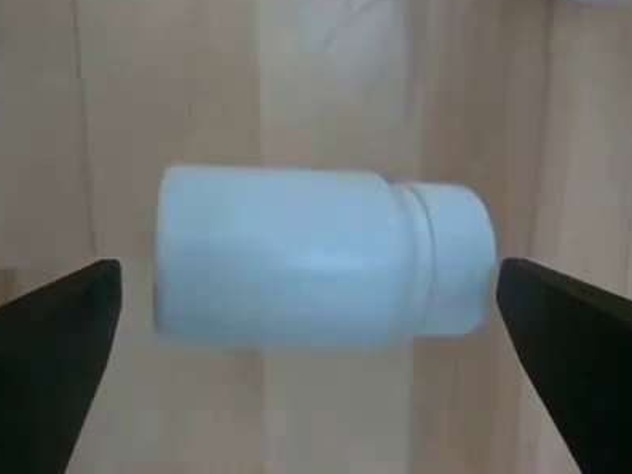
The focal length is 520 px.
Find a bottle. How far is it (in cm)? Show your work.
Position in the image: (312, 257)
Endpoints: (155, 253), (493, 265)
Span in the image = sqrt((493 - 155)**2 + (265 - 253)**2) = 338 px
True span ~ 6.8 cm
Distance = focal length * true span / span in the image = 520 * 6.8 / 338 = 10.5 cm
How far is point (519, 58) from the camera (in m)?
0.14
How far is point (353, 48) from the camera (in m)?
0.13
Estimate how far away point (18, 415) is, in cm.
7.1
